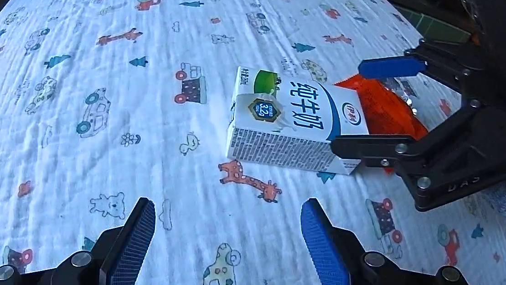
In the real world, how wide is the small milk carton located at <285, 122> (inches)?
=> ~2.7 inches
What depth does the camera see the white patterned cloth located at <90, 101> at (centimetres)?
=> ~23.1 centimetres
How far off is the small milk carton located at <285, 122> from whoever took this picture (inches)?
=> ~7.6 inches
